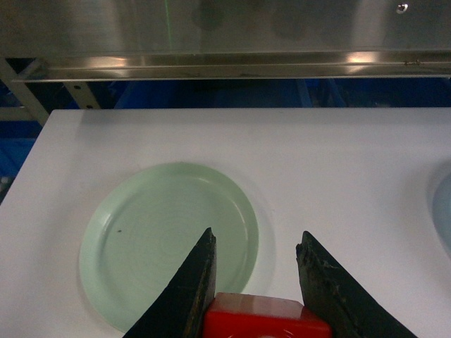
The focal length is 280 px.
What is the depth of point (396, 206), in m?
0.314
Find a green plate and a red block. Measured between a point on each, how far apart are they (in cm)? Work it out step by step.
Green plate: pixel (141, 233), depth ~ 30.5 cm
Red block: pixel (267, 317), depth ~ 6.9 cm
Difference across the image ~ 10.9 cm
Depth difference = 30.5 - 6.9 = 23.6 cm
Total distance = sqrt(difference across the image**2 + depth difference**2) = sqrt(10.9**2 + 23.6**2) = 26.0 cm
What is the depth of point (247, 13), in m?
0.256
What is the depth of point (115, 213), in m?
0.316
